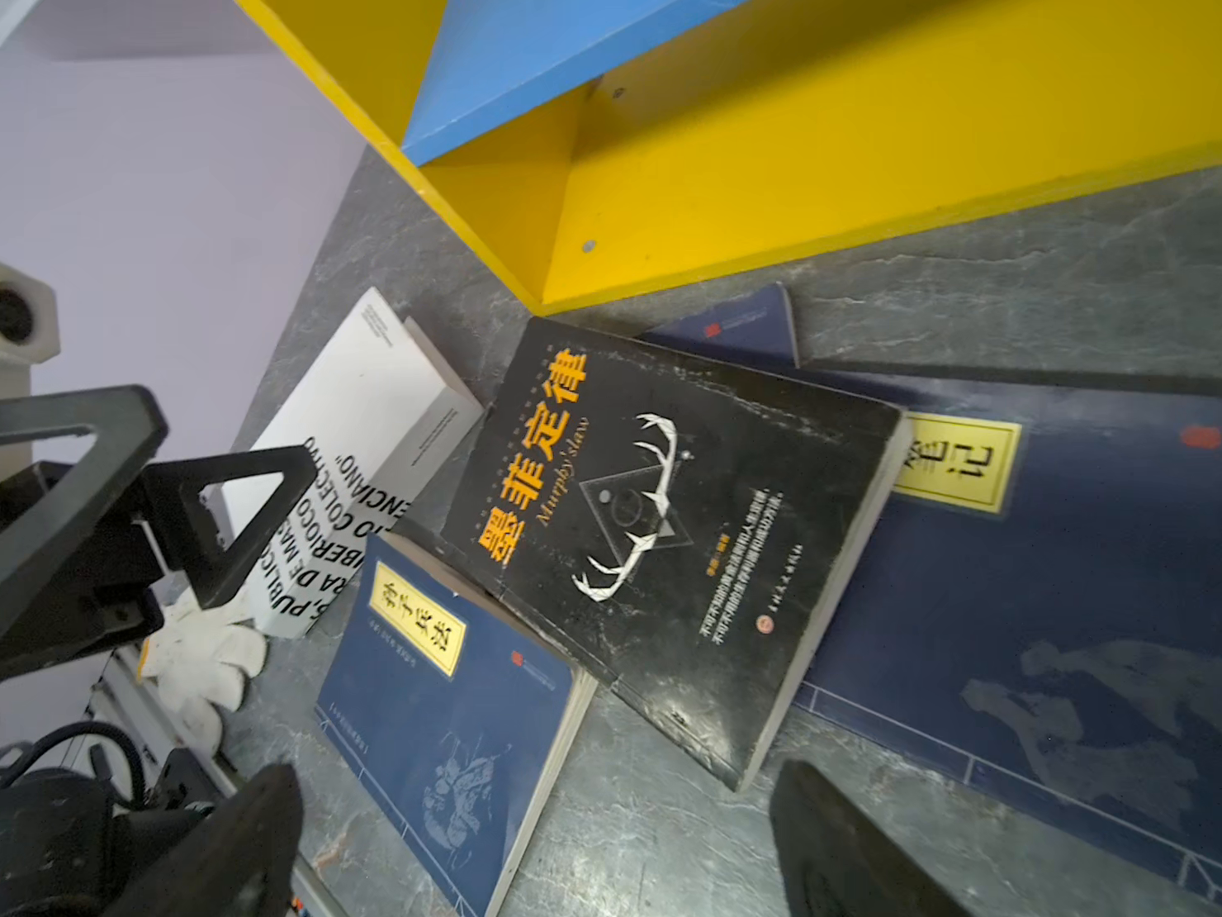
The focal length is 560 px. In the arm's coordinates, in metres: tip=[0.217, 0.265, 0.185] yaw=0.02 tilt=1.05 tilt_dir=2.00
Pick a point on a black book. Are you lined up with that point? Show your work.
Black book: pixel (668, 530)
Spot straight below the gripper: (777, 776)
Offset right in the picture ≈ -0.022 m
Offset up in the picture ≈ 0.093 m
Picture right, in the arm's axes = (cos(yaw), sin(yaw)) = (cos(0.02), sin(0.02)) = (1.000, 0.020)
Picture up, in the arm's axes = (-sin(yaw), cos(yaw)) = (-0.020, 1.000)
Move = offset right * picture right + offset up * picture up = -0.022 * (1.000, 0.020) + 0.093 * (-0.020, 1.000) = (-0.024, 0.093) m
New position = tip + move = (0.217, 0.265) + (-0.024, 0.093) = (0.193, 0.358) m
Distance to move = sqrt((-0.024)^2 + 0.093^2) = 0.096 m
Lined up (within 0.02 m)? 0.096 >= 0.02, so no
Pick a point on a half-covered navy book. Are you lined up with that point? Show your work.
Half-covered navy book: pixel (1105, 617)
Spot straight below the gripper: (777, 776)
Offset right in the picture ≈ 0.111 m
Offset up in the picture ≈ 0.043 m
Picture right, in the arm's axes = (cos(yaw), sin(yaw)) = (cos(0.02), sin(0.02)) = (1.000, 0.020)
Picture up, in the arm's axes = (-sin(yaw), cos(yaw)) = (-0.020, 1.000)
Move = offset right * picture right + offset up * picture up = 0.111 * (1.000, 0.020) + 0.043 * (-0.020, 1.000) = (0.110, 0.045) m
New position = tip + move = (0.217, 0.265) + (0.110, 0.045) = (0.327, 0.310) m
Distance to move = sqrt(0.110^2 + 0.045^2) = 0.119 m
Lined up (within 0.02 m)? 0.119 >= 0.02, so no
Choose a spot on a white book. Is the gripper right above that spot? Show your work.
White book: pixel (350, 410)
Spot straight below the gripper: (777, 776)
Offset right in the picture ≈ -0.253 m
Offset up in the picture ≈ 0.231 m
Picture right, in the arm's axes = (cos(yaw), sin(yaw)) = (cos(0.02), sin(0.02)) = (1.000, 0.020)
Picture up, in the arm's axes = (-sin(yaw), cos(yaw)) = (-0.020, 1.000)
Move = offset right * picture right + offset up * picture up = -0.253 * (1.000, 0.020) + 0.231 * (-0.020, 1.000) = (-0.258, 0.226) m
New position = tip + move = (0.217, 0.265) + (-0.258, 0.226) = (-0.041, 0.491) m
Distance to move = sqrt((-0.258)^2 + 0.226^2) = 0.343 m
Lined up (within 0.02 m)? 0.343 >= 0.02, so no
